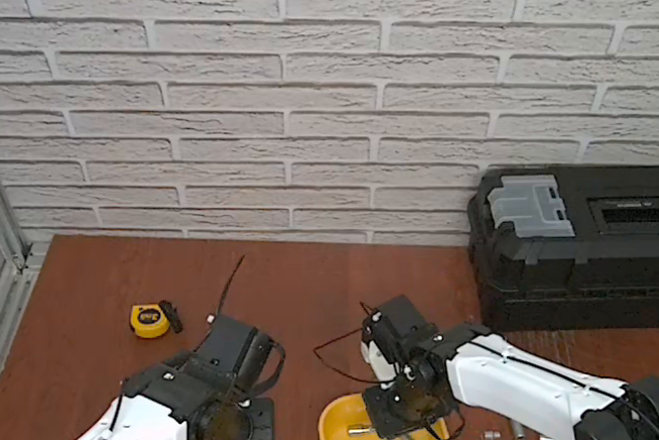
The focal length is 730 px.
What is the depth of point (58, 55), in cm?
100.0
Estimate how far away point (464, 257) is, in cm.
122.3
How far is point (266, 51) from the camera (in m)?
0.993
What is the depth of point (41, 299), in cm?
117.4
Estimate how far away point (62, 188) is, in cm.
118.0
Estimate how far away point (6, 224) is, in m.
1.196
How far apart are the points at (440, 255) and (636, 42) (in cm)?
42.5
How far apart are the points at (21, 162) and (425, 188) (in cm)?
63.7
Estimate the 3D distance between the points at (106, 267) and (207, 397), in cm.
67.7
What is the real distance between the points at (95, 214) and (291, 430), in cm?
51.3
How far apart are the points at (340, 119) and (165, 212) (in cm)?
33.6
